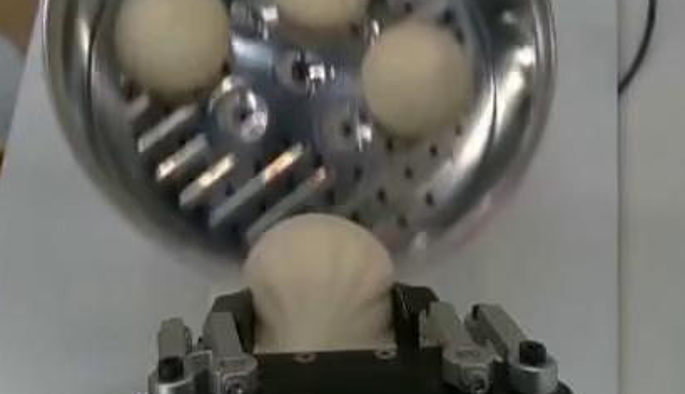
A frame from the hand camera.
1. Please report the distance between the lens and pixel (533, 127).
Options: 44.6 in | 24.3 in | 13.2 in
13.2 in
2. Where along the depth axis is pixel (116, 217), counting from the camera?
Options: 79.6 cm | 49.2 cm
49.2 cm
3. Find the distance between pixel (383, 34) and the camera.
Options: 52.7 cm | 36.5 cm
36.5 cm
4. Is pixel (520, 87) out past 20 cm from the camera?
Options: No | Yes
Yes
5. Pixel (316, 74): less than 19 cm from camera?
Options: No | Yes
No
